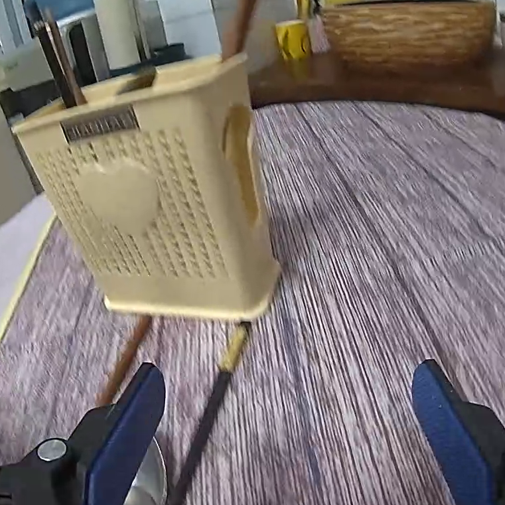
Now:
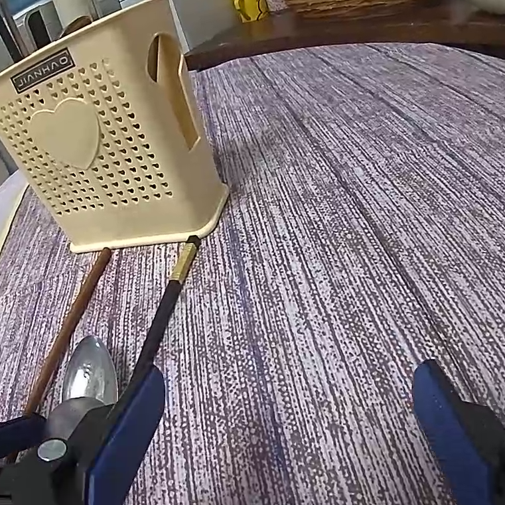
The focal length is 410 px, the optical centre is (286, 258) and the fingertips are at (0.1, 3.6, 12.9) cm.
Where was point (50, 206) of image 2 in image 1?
[87, 257]
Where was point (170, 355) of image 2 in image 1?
[221, 451]
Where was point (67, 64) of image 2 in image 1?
[130, 124]
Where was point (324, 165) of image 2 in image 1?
[380, 254]
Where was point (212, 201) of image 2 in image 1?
[264, 280]
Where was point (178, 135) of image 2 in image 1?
[242, 215]
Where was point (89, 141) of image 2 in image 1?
[145, 209]
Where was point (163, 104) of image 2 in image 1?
[231, 183]
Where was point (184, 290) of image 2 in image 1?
[235, 380]
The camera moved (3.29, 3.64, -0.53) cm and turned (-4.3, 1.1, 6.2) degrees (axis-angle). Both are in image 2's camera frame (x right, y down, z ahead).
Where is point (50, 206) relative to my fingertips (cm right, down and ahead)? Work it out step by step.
In image 1: (87, 257)
Lens distortion: too large to triangulate
Depth ≈ 26.8 cm
Right of the camera ≈ -17.7 cm
Down from the camera ≈ -3.9 cm
Offset = (right, down, depth) − fingertips = (-17.7, -3.9, 26.8) − (0.1, 3.6, 12.9) = (-17.8, -7.5, 13.9) cm
Is that point where the fingertips would close? no
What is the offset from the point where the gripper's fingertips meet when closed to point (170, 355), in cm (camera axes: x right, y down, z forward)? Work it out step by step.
In image 1: (221, 451)
Lens distortion: too large to triangulate
Depth ≈ 20.0 cm
Right of the camera ≈ -6.0 cm
Down from the camera ≈ 5.0 cm
Offset = (right, down, depth) − fingertips = (-6.0, 5.0, 20.0) − (0.1, 3.6, 12.9) = (-6.1, 1.4, 7.1) cm
Is that point where the fingertips would close? no
